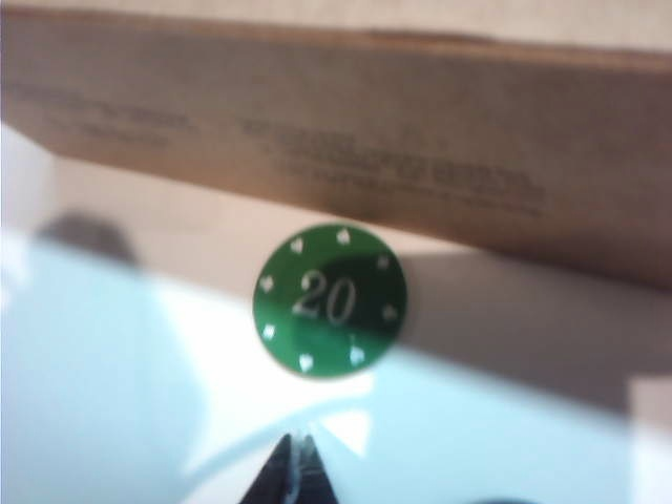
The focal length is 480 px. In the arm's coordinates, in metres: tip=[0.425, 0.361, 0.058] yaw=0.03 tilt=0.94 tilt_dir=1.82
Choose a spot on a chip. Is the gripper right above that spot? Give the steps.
Chip: pixel (329, 299)
Where the gripper would land: (320, 436)
Gap right in the image ≈ 0.003 m
Gap up in the image ≈ 0.030 m
Image right, in the arm's axes = (cos(yaw), sin(yaw)) = (cos(0.03), sin(0.03)) = (1.000, 0.030)
Image up, in the arm's axes = (-sin(yaw), cos(yaw)) = (-0.030, 1.000)
Move = gap right · image right + gap up · image up = 0.003 · (1.000, 0.030) + 0.030 · (-0.030, 1.000) = (0.002, 0.030) m
Goal = tip + move = (0.425, 0.361) + (0.002, 0.030) = (0.427, 0.391) m
Distance to move = √(0.002² + 0.030²) = 0.030 m
Lined up (within 0.02 m)? 0.030 ≥ 0.02, so no
